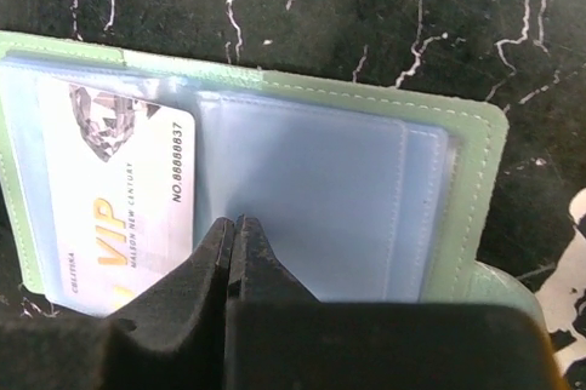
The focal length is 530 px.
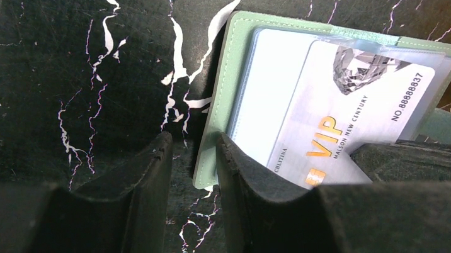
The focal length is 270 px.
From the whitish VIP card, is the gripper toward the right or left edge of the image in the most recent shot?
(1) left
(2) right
1
